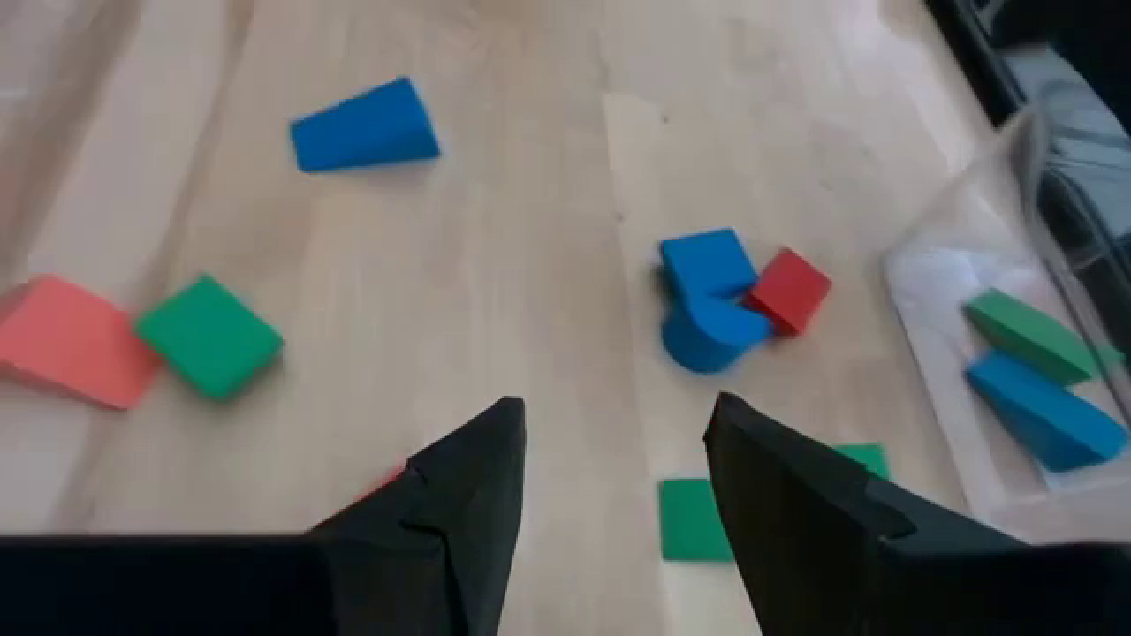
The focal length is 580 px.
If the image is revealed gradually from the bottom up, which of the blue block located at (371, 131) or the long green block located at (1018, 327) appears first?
the long green block
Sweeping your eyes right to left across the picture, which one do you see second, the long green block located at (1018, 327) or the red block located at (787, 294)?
the red block
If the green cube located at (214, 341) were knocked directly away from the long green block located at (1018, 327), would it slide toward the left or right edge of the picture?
left
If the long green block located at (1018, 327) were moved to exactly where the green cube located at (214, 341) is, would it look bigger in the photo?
yes
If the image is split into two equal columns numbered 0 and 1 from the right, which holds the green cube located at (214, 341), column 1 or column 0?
column 1
